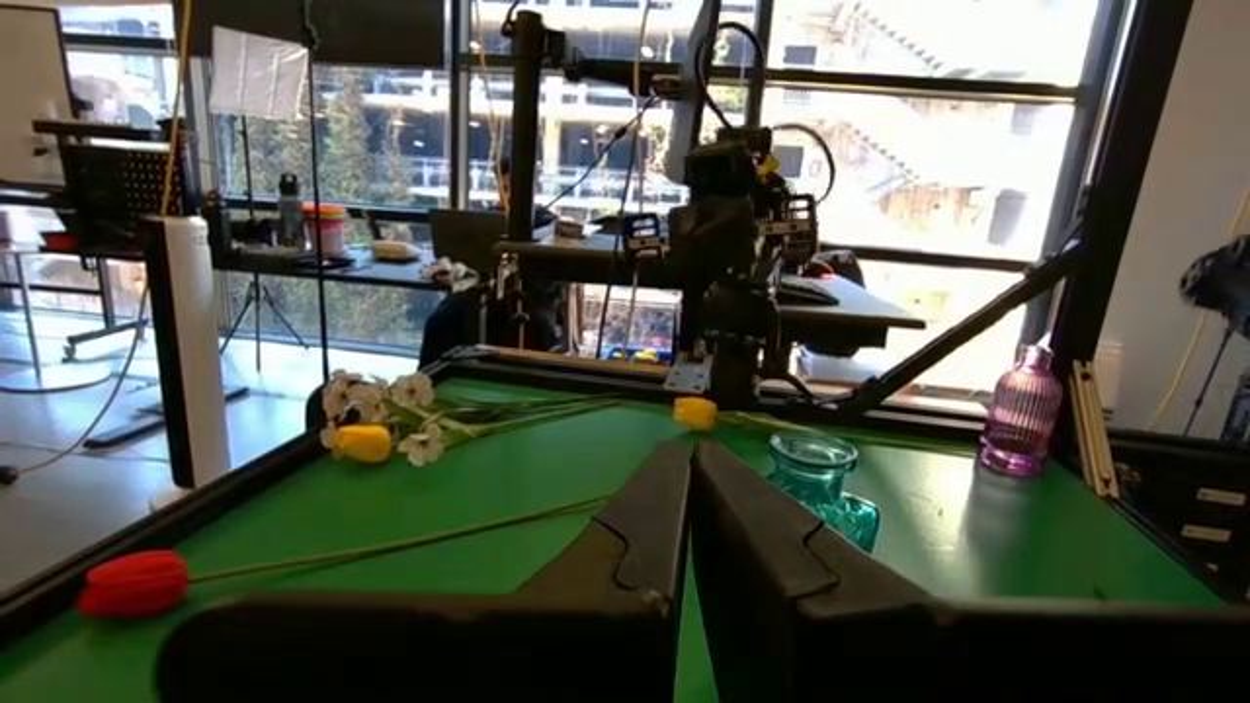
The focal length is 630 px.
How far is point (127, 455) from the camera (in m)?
2.315
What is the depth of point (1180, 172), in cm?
274.4
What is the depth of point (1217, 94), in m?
2.661
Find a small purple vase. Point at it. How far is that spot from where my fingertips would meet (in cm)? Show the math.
Where the fingertips would meet: pixel (689, 469), depth: about 11.0 cm
Small purple vase: pixel (1012, 438), depth: about 64.1 cm
Forward = object depth - fingertip depth = 64.1 - 11.0 = 53.1 cm
Right of the fingertips: about 38.0 cm
Down from the fingertips: about 6.2 cm
Straight-line distance = sqrt(forward^2 + right^2 + down^2) = sqrt(53.1^2 + 38.0^2 + 6.2^2) = 65.6 cm
